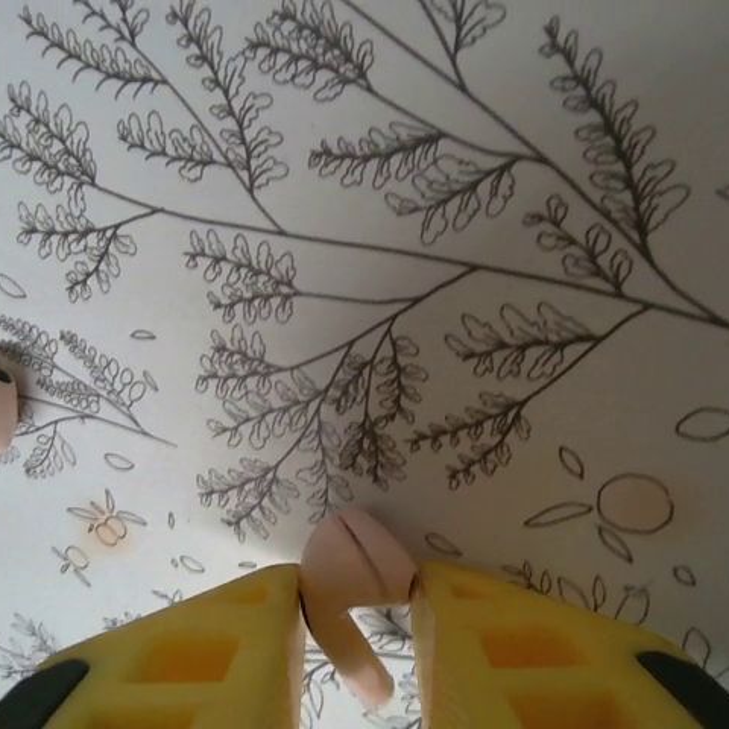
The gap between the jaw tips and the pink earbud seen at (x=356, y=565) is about 0.9 centimeters.
